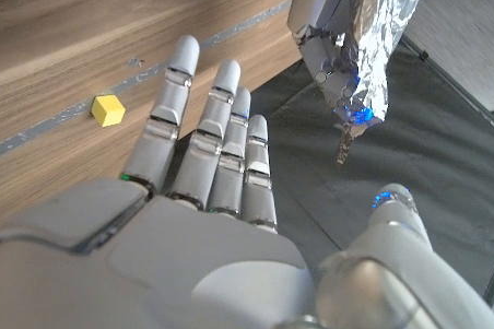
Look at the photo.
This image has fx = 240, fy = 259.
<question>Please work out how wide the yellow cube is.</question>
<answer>3.7 centimeters.</answer>
